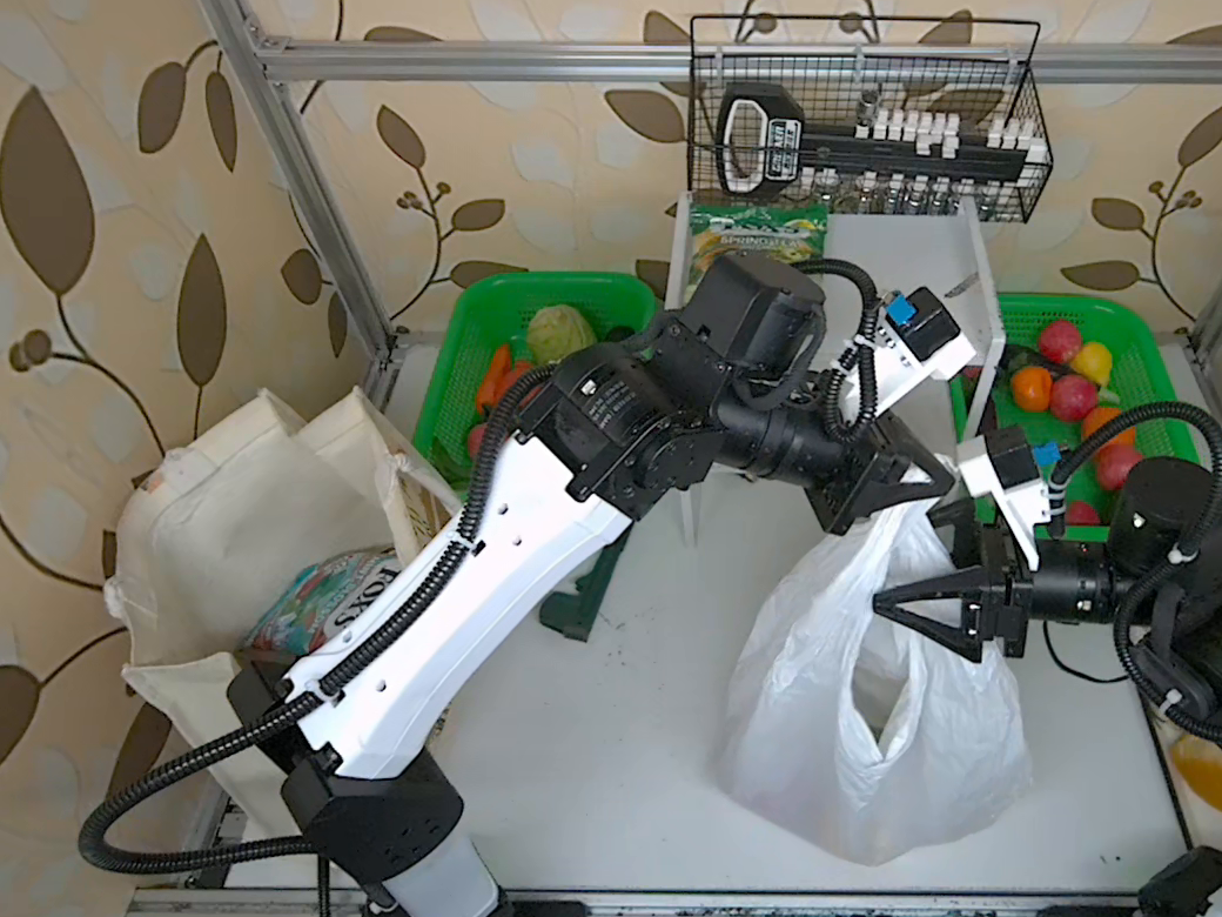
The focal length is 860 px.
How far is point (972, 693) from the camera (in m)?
0.641
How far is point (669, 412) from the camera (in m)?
0.425
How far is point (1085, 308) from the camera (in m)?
1.146
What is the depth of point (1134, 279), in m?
1.185
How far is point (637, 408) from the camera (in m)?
0.426
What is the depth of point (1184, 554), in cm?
51.4
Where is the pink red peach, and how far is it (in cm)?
(1075, 399), 108.2 cm
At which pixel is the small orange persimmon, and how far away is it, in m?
(1033, 387), 1.103 m
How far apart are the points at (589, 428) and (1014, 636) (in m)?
0.322
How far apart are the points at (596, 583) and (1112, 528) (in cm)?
58.7
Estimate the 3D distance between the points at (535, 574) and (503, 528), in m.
0.029
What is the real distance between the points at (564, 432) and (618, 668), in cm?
55.6
